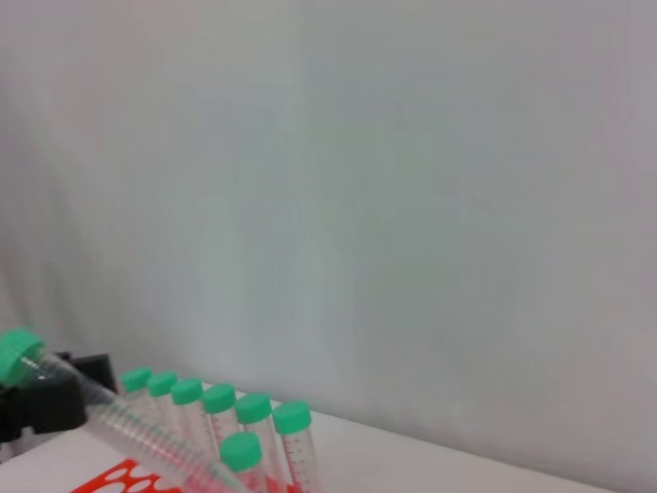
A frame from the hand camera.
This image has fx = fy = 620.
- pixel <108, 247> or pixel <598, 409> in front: pixel <598, 409>
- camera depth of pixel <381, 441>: 19.9 in
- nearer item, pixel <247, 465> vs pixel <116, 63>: pixel <247, 465>
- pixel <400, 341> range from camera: 18.8 in
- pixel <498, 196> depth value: 15.3 in
